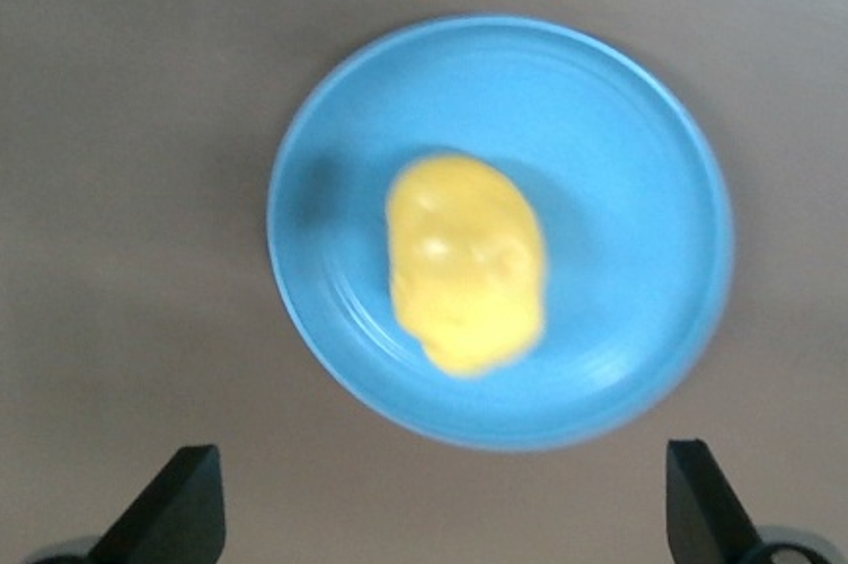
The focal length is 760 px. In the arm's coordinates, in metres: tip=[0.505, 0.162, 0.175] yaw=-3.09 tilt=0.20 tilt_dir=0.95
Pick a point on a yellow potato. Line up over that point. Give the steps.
Yellow potato: pixel (466, 235)
Spot straight below the gripper: (506, 246)
Error right in the picture ≈ -0.016 m
Error up in the picture ≈ 0.005 m
Picture right, in the arm's axes = (cos(yaw), sin(yaw)) = (cos(-3.09), sin(-3.09)) = (-0.999, -0.052)
Picture up, in the arm's axes = (-sin(yaw), cos(yaw)) = (0.052, -0.999)
Move = error right × picture right + error up × picture up = -0.016 × (-0.999, -0.052) + 0.005 × (0.052, -0.999) = (0.016, -0.004) m
New position = tip + move = (0.505, 0.162) + (0.016, -0.004) = (0.521, 0.158) m
Distance to move = √(0.016² + (-0.004)²) = 0.016 m
Lined up before the move (within 0.02 m)? 0.016 < 0.02, so yes
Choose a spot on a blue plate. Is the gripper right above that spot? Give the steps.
Blue plate: pixel (618, 172)
Spot straight below the gripper: (506, 246)
Error right in the picture ≈ 0.044 m
Error up in the picture ≈ 0.020 m
Picture right, in the arm's axes = (cos(yaw), sin(yaw)) = (cos(-3.09), sin(-3.09)) = (-0.999, -0.052)
Picture up, in the arm's axes = (-sin(yaw), cos(yaw)) = (0.052, -0.999)
Move = error right × picture right + error up × picture up = 0.044 × (-0.999, -0.052) + 0.020 × (0.052, -0.999) = (-0.043, -0.022) m
New position = tip + move = (0.505, 0.162) + (-0.043, -0.022) = (0.462, 0.140) m
Distance to move = √((-0.043)² + (-0.022)²) = 0.048 m
Lined up (within 0.02 m)? 0.048 ≥ 0.02, so no
